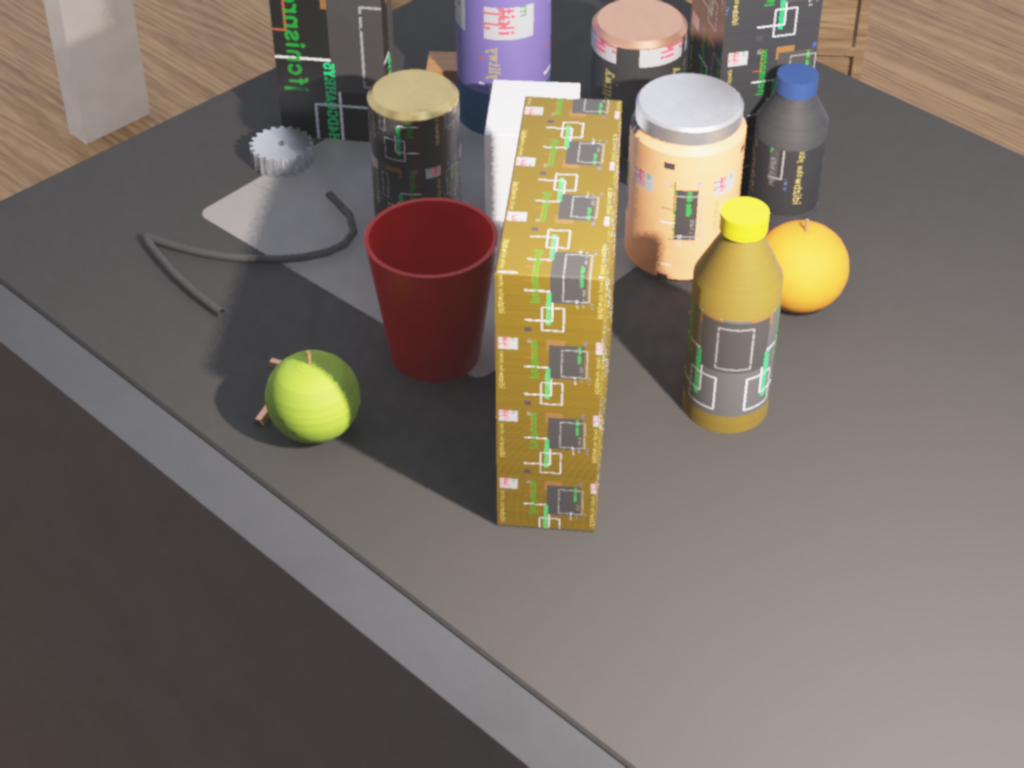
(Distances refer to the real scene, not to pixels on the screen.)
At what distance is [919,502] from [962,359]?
0.150m

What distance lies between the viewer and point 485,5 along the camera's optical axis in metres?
1.376

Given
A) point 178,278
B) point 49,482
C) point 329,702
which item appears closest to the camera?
point 329,702

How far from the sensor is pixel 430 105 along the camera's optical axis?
126.4 cm

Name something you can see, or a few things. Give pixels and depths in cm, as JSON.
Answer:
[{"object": "can", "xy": [414, 138], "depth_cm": 126.6}]

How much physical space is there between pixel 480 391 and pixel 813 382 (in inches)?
9.01

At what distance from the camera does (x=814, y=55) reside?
4.343 ft

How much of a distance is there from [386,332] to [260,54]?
1953 millimetres

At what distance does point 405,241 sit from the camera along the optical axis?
1225 mm

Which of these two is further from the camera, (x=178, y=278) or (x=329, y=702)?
(x=178, y=278)

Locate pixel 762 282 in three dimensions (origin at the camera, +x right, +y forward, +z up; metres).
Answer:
(0.156, 1.113, 0.063)

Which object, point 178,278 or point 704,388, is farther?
point 178,278

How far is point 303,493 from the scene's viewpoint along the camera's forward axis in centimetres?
114.6

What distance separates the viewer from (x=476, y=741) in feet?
1.797

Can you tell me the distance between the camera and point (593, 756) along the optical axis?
0.533 m

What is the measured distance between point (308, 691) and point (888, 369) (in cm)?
70.4

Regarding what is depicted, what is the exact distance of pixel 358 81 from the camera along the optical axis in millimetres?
1410

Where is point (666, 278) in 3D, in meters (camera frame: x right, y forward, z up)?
(0.113, 1.307, 0.077)
